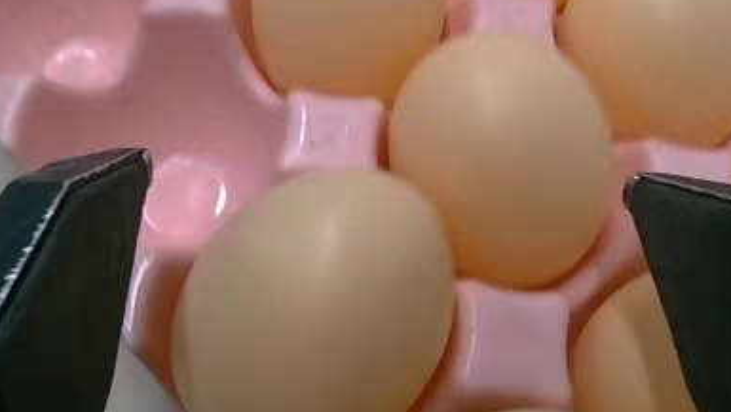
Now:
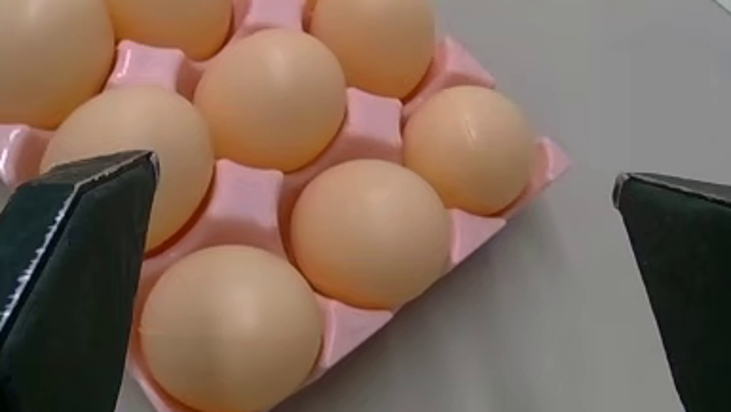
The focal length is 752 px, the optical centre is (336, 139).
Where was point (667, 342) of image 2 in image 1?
on the gripper
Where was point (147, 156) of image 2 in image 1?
on the gripper
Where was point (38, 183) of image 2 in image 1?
on the gripper
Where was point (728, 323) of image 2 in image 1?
on the gripper
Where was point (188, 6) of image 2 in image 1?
[561, 203]
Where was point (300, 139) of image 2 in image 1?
out of view
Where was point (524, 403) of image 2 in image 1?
out of view
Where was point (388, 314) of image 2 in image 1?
out of view
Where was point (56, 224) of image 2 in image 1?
on the gripper
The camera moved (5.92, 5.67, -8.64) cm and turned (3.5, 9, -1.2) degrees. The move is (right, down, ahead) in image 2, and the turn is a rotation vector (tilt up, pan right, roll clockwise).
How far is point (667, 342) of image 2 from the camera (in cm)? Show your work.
Same point in image 1: it moves with the camera, so can't triangulate
Depth by eye ≈ 9.1 cm
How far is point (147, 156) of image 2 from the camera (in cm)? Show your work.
Same point in image 1: it moves with the camera, so can't triangulate
Depth by eye ≈ 10.0 cm
